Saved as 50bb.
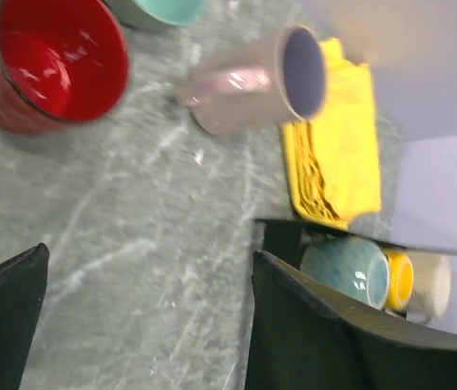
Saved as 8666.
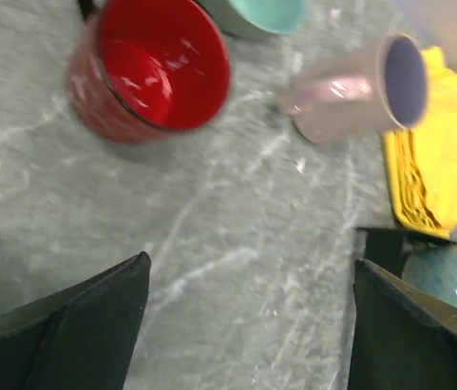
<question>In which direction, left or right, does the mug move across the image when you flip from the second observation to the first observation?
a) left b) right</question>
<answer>a</answer>
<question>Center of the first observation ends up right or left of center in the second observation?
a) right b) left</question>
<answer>a</answer>
